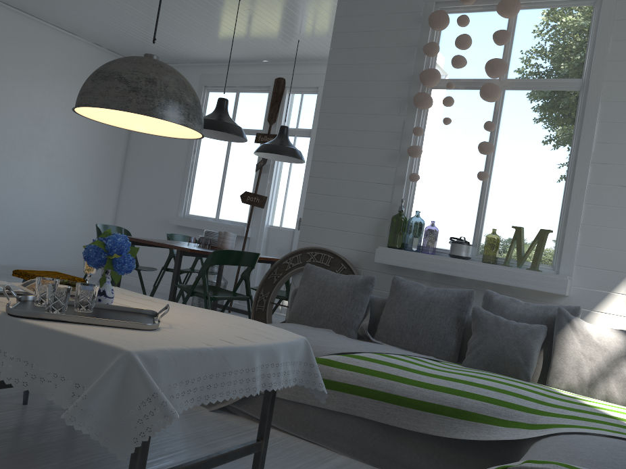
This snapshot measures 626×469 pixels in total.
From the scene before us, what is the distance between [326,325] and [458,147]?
1.79 m

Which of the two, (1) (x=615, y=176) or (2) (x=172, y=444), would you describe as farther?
(1) (x=615, y=176)

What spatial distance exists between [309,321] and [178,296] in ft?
12.8

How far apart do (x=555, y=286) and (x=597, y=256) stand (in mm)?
374

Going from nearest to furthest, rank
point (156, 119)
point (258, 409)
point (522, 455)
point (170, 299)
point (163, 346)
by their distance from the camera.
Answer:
point (163, 346), point (522, 455), point (156, 119), point (258, 409), point (170, 299)

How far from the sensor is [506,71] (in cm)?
455

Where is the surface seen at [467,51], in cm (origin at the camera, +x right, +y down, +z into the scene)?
(126, -149, 486)

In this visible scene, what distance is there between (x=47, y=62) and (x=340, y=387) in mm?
7506

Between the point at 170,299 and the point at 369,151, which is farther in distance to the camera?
the point at 170,299

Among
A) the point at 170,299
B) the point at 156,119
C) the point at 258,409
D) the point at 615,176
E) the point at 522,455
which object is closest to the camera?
the point at 522,455

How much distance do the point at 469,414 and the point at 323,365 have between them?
0.92 metres

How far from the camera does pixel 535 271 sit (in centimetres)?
422

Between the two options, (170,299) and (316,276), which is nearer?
(316,276)

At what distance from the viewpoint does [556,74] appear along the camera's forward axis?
448 centimetres

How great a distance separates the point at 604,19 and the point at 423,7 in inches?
56.5

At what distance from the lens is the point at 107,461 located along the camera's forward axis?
9.28 ft

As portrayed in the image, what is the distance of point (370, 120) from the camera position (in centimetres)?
519

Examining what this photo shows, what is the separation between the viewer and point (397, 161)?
5.02 metres

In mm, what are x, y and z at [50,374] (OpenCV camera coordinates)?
(-945, 505, 2177)

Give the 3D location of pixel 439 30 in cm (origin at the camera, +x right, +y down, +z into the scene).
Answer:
(103, -166, 486)

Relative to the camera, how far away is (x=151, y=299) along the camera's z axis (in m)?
3.33

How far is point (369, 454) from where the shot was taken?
3329mm

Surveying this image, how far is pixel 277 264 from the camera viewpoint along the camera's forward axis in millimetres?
5461
